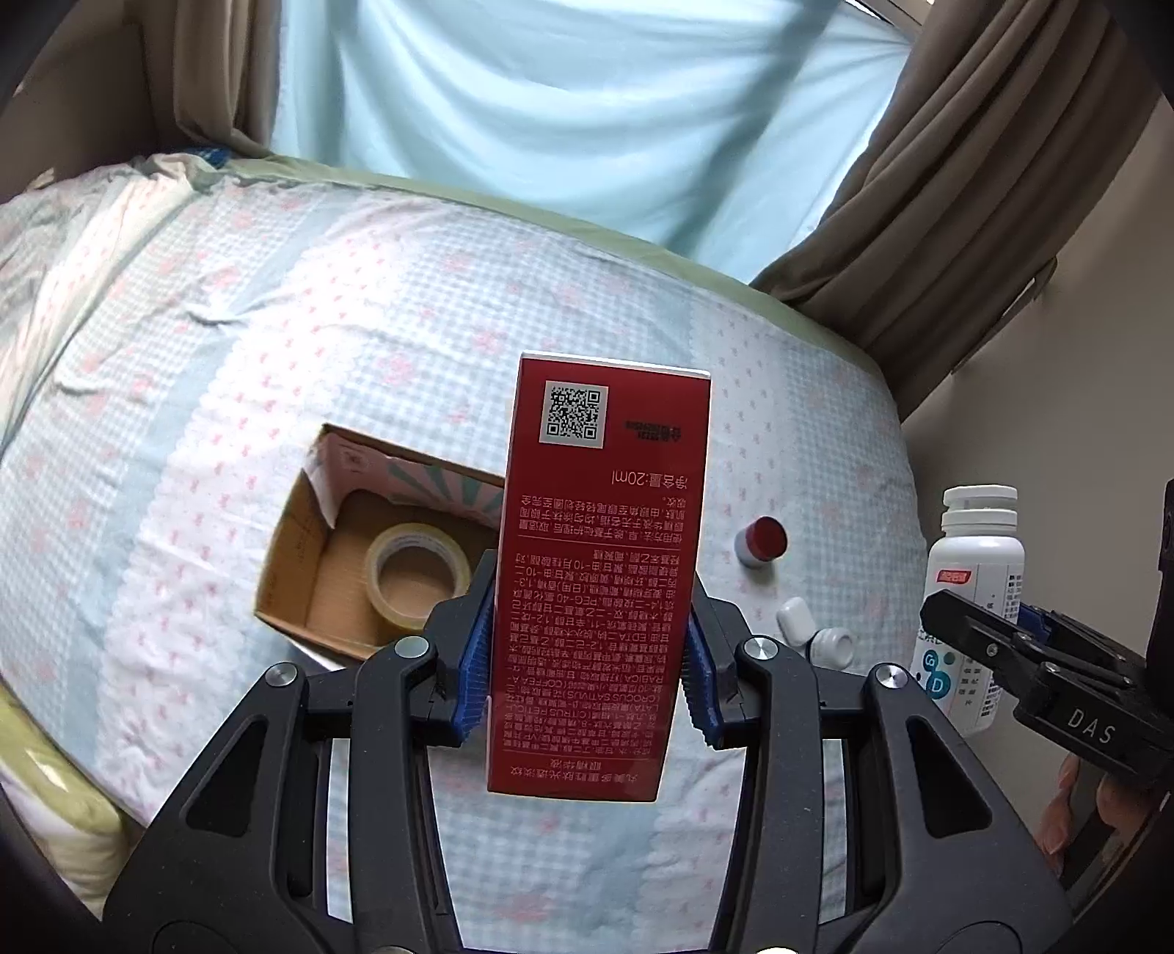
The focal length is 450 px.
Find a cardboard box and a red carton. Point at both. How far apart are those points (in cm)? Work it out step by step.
Cardboard box: at (356, 485), depth ~ 40.1 cm
Red carton: at (601, 514), depth ~ 8.7 cm
Offset across the image ~ 22.9 cm
Depth offset = 40.1 - 8.7 = 31.4 cm
Total distance = sqrt(offset across the image**2 + depth offset**2) = sqrt(22.9**2 + 31.4**2) = 38.9 cm
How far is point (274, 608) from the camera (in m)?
0.27
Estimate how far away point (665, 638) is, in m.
0.09
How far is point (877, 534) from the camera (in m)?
0.60
